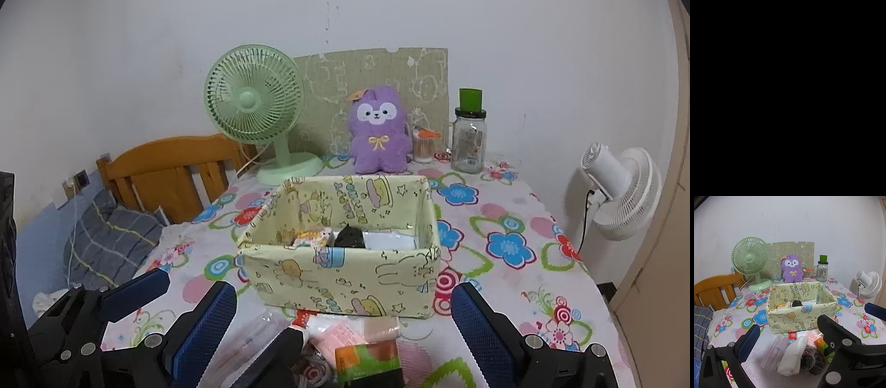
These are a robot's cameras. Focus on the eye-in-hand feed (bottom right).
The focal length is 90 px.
Say the depth of the spot at <730, 319>.
316 millimetres

what is distance of the yellow fabric box at pixel <796, 314> to the camera
217 millimetres

How far back from the lens is the spot at <723, 290>?
688 millimetres

